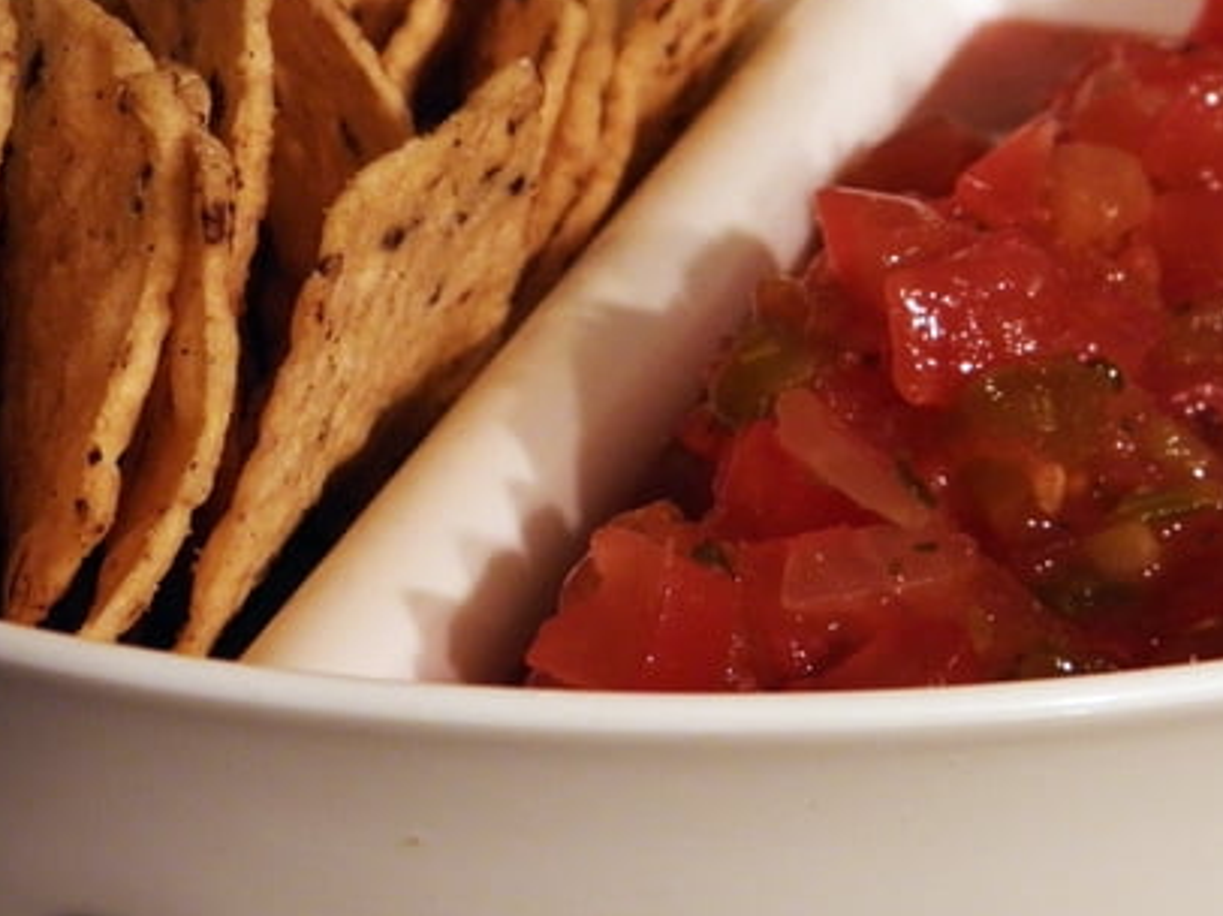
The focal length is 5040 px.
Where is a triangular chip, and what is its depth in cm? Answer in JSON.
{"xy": [70, 260], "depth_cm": 36.0}
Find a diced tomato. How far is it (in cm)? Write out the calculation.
Pixel: (1004, 314)
Opposite edges: (887, 323), (1155, 302)
Size in pixels = sqrt((1155 - 887)^2 + (323 - 302)^2) = 269 px
Physical size ≈ 2.0 cm
Depth = focal length * physical size / size in pixels = 5040 * 2.0 / 269 = 37.5 cm
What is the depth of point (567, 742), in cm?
30.1
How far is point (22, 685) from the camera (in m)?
0.306
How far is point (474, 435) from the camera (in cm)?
38.0
